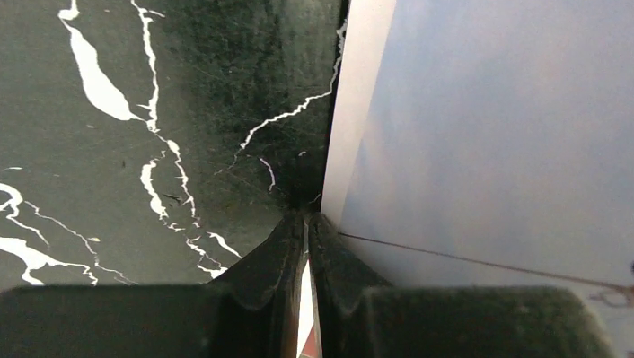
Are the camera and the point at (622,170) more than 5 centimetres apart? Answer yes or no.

Yes.

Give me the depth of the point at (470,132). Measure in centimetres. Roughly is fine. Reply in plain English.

The camera sees the point at (470,132) at a depth of 12 centimetres.

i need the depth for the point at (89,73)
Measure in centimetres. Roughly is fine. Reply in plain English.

In camera coordinates, the point at (89,73) has a depth of 9 centimetres.

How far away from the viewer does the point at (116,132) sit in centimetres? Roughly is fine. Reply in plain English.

The camera is separated from the point at (116,132) by 11 centimetres.

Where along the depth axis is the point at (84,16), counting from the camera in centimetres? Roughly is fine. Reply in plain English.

The z-distance from the camera to the point at (84,16) is 8 centimetres.

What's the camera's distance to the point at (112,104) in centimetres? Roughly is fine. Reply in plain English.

By my estimate, the point at (112,104) is 10 centimetres from the camera.

